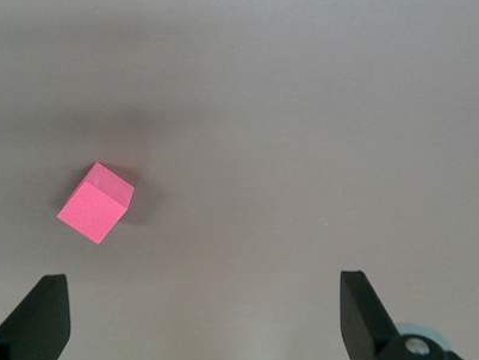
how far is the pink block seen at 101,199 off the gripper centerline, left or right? Left 14.2 centimetres
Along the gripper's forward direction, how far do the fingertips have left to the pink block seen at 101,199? 37.0 centimetres
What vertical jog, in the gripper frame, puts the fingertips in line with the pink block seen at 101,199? Down 8.5 centimetres
